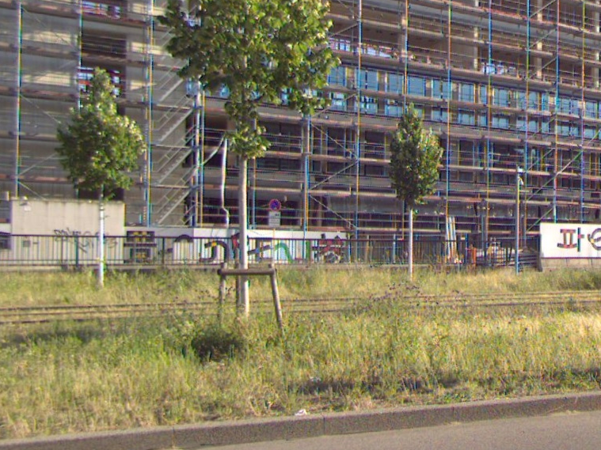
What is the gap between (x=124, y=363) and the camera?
332 inches

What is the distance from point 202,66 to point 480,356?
4.73m

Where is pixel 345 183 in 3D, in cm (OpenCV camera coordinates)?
(286, -240, 4841)

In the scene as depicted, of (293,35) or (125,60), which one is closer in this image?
(293,35)

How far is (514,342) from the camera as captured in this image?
31.0 feet

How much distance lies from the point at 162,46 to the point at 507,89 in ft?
152

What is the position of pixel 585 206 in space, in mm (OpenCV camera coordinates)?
(20913, -1347, 54840)

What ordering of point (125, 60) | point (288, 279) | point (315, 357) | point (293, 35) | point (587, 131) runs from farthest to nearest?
point (587, 131)
point (125, 60)
point (288, 279)
point (293, 35)
point (315, 357)

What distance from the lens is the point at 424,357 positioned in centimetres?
809

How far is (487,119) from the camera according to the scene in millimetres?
52107

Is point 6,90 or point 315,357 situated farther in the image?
point 6,90

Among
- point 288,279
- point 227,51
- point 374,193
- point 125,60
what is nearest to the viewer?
point 227,51

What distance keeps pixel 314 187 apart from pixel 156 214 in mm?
9149

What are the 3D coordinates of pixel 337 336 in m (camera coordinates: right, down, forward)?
(0.45, 1.22, 8.99)

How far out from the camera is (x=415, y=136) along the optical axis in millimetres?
27406

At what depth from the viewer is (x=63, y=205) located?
124 ft

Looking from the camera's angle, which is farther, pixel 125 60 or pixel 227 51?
pixel 125 60

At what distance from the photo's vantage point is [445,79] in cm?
4931

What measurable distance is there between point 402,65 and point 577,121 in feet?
46.4

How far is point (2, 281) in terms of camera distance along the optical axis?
2271 cm

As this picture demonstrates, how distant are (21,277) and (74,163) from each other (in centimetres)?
332

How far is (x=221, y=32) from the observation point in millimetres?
9206

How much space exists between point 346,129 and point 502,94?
12.6 m
